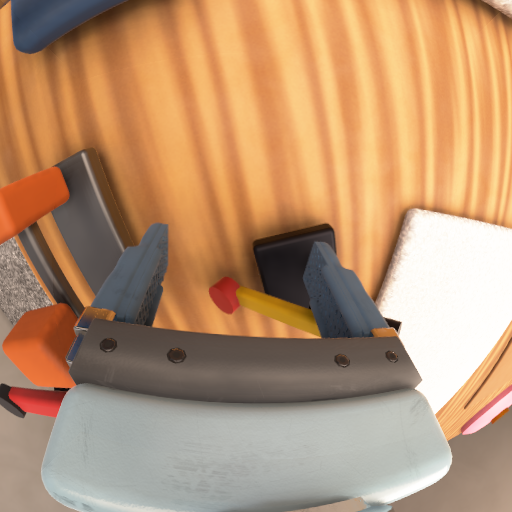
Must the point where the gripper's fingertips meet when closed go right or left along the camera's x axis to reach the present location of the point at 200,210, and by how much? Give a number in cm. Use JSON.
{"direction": "left", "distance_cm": 3.1}

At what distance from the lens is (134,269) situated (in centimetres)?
9.8

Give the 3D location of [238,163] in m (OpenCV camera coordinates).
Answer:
(-0.012, -0.063, 0.169)

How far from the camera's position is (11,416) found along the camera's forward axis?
0.897 meters

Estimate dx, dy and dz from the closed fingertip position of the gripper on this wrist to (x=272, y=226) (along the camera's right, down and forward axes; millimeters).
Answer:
(22, -20, 41)

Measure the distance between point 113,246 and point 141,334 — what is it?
4.98 inches

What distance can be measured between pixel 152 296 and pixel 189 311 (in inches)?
4.62

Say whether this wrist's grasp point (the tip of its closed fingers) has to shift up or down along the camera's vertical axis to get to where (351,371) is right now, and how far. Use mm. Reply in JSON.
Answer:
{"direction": "down", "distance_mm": 32}

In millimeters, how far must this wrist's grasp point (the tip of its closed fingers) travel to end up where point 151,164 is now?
89

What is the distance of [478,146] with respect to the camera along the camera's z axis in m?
0.166

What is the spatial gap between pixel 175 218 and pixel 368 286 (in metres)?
0.182

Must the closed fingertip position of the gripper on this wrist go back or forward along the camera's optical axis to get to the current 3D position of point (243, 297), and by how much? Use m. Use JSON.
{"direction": "forward", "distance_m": 0.027}

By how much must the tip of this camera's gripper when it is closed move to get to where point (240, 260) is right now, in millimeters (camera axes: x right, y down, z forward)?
(-3, 5, 53)

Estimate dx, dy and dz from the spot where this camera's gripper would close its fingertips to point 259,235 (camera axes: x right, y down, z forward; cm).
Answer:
(1.2, -1.4, 4.3)

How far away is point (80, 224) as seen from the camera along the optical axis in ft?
0.497

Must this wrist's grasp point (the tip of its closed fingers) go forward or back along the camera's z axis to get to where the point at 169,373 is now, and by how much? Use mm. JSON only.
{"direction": "back", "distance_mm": 101}

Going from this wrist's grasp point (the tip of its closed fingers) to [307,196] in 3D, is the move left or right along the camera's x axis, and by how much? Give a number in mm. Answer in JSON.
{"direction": "right", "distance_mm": 47}

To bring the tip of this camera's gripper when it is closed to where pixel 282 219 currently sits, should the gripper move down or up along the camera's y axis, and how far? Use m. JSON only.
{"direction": "up", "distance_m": 0.025}

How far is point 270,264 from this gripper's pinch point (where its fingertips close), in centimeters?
3.7

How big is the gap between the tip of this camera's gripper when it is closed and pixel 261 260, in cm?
3.1
